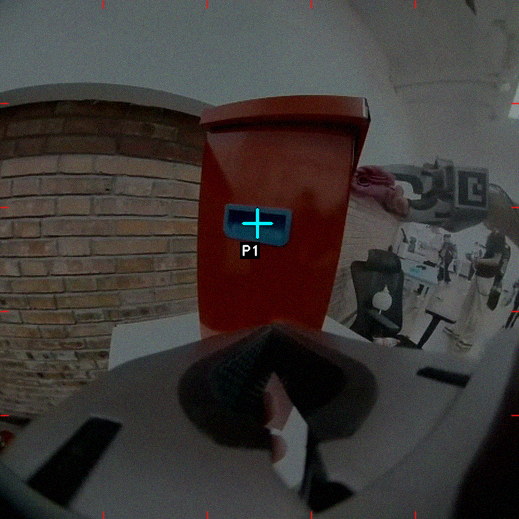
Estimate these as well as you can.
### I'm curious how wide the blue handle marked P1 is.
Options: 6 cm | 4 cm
4 cm

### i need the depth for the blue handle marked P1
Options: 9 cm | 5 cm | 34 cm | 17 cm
17 cm

